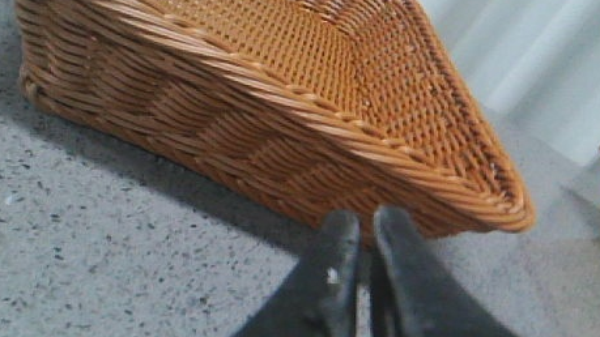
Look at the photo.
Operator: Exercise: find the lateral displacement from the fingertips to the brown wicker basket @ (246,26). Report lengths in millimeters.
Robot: It's 70mm left.
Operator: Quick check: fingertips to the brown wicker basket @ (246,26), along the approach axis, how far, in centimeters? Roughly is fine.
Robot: 30cm ahead.
